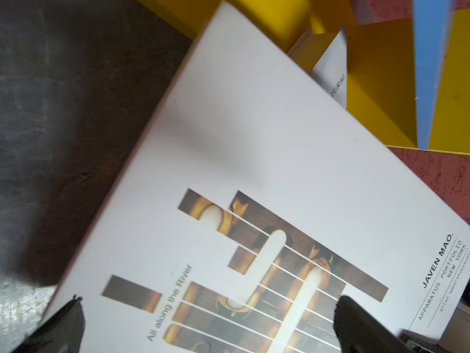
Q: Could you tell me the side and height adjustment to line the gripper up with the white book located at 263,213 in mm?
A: Right by 29 millimeters; up by 4 millimeters
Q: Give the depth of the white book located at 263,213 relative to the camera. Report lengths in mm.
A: About 139 millimeters
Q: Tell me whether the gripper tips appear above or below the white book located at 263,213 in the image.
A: Below
